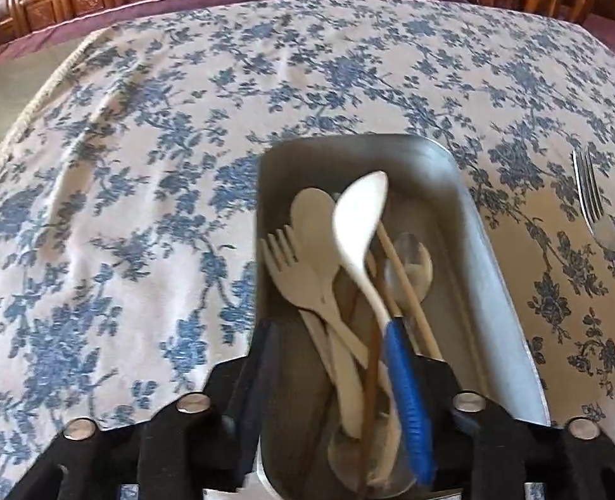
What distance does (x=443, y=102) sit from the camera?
0.36m

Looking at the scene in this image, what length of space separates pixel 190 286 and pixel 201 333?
35 mm

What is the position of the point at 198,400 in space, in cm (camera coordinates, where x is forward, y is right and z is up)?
(8.1, -2.5, -3.4)

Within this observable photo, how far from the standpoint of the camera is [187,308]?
9.18 inches

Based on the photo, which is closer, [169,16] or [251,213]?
[251,213]

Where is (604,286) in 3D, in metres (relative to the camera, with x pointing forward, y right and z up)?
(0.226, 0.218, -0.030)

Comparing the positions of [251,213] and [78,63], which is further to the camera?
[78,63]

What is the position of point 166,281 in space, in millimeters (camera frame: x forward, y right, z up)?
(246, -94, -21)

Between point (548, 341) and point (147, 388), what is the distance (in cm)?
24.4

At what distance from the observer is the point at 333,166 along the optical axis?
0.26m

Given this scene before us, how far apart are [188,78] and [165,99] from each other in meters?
0.04

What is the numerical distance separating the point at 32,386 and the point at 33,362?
1.8cm

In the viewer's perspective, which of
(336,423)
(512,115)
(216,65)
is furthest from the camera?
(216,65)

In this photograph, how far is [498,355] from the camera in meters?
0.18

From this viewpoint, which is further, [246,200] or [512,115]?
[512,115]

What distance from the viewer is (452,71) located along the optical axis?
1.321ft

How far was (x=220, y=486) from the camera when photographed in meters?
0.07

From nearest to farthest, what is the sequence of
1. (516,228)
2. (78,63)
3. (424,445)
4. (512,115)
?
(424,445) → (516,228) → (512,115) → (78,63)

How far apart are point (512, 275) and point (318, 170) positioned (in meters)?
0.15

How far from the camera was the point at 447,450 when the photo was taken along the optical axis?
0.222 ft

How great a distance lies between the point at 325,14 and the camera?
20.37 inches

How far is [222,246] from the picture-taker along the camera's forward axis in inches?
10.28

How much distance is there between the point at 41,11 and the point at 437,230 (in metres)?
1.58
